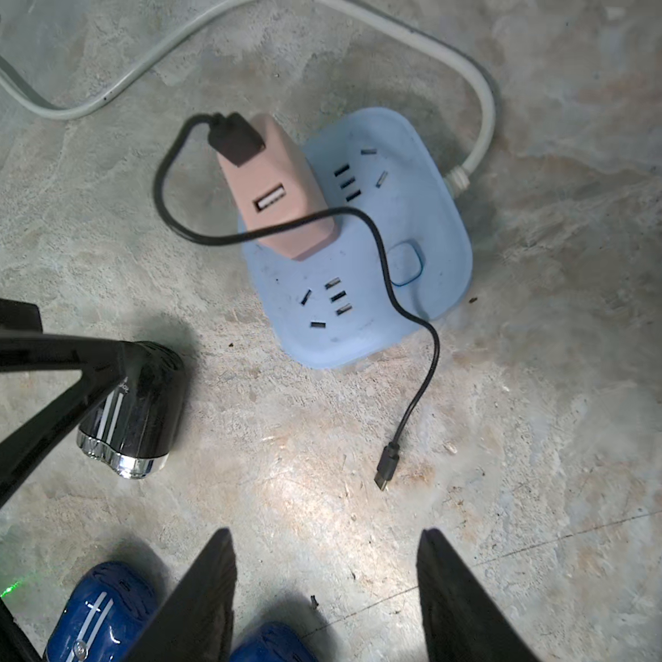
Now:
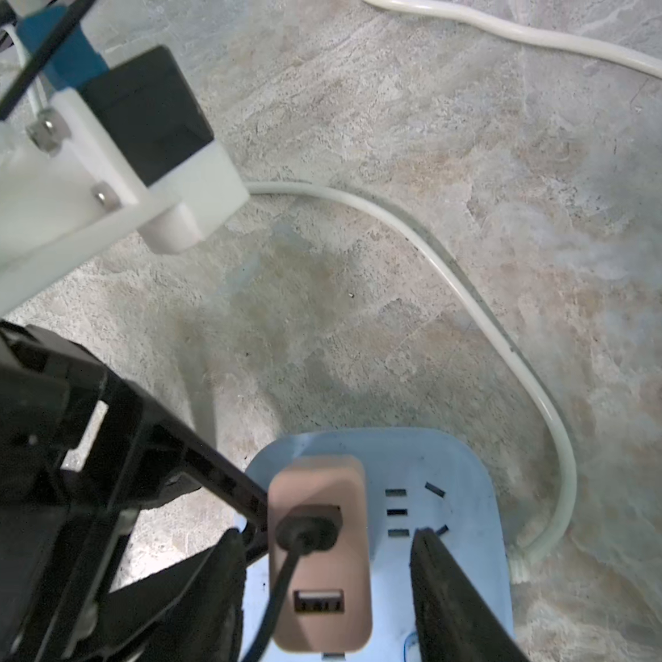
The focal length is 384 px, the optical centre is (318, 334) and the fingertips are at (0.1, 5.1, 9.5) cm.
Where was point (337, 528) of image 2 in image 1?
[259, 142]
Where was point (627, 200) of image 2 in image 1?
out of view
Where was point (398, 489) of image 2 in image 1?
[343, 166]
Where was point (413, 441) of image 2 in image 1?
[342, 127]
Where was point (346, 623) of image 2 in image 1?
[290, 201]
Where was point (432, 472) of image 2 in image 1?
[362, 139]
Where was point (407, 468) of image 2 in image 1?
[344, 148]
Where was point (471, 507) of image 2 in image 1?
[397, 145]
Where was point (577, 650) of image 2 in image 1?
[539, 230]
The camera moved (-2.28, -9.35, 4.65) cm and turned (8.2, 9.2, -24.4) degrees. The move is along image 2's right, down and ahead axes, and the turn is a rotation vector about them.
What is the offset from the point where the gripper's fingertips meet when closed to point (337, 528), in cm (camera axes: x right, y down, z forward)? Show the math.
Same point in image 1: (259, 142)
Lens distortion: small
Corrected for the turn = (259, 142) rotated by (-8.2, -9.2, 24.4) degrees = (273, 183)
Shift in y = 183 - 528 = -345 px
Pixels from centre = 183 - 334 = -151 px
Depth = (focal length * move down - pixels from centre * move ahead) / shift = (384 * (-9.35) - (-151) * 4.65) / (-345) = (-3590.4 - (-702.15)) / (-345) = -2888.25 / (-345) = 8.4 cm
Right of the camera ~ 0.4 cm
Down from the camera ~ 4.0 cm
From the fingertips = (right, down, depth) - fingertips = (0.4, 4.0, 8.4) - (0.1, 5.1, 9.5) = (0.3, -1.1, -1.1) cm
Is that point where the fingertips would close? maybe
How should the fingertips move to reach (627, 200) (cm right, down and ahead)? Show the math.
Same point in image 1: out of view, so can't triangulate
Depth by eye ~ 18.8 cm
Right of the camera ~ 15.2 cm
Down from the camera ~ -6.2 cm
From the fingertips = (right, down, depth) - fingertips = (15.2, -6.2, 18.8) - (0.1, 5.1, 9.5) = (15.1, -11.3, 9.3) cm
Is that point where the fingertips would close? no
